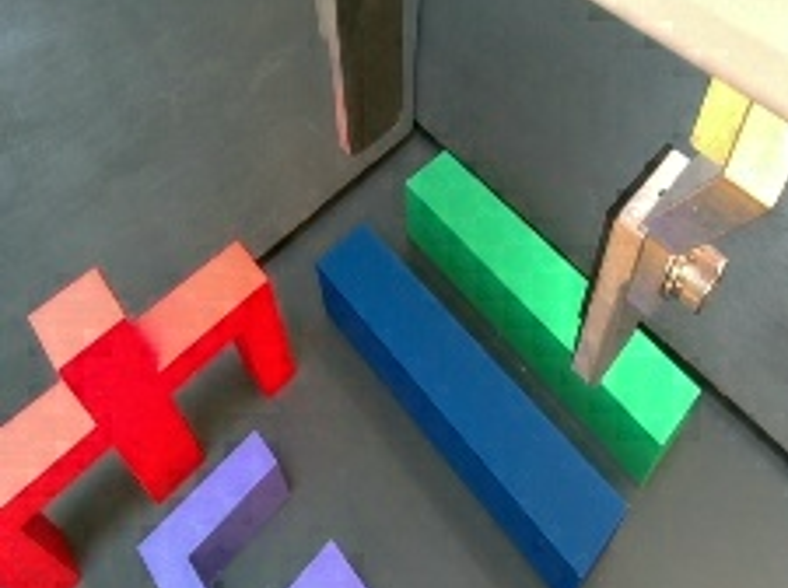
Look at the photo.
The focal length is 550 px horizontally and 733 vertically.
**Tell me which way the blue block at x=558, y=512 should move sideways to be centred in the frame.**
Left.

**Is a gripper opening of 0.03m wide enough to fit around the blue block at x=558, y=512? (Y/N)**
N.

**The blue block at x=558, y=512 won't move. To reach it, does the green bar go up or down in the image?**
Down.

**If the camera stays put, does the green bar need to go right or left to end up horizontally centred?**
Left.

